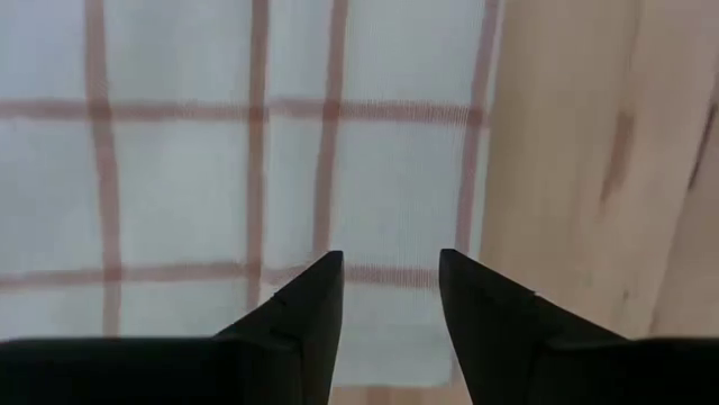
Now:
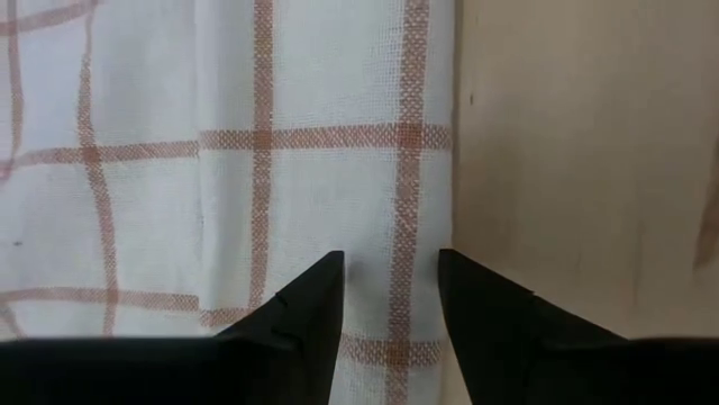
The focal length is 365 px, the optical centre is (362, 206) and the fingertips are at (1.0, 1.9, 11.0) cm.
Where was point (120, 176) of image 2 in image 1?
[138, 138]
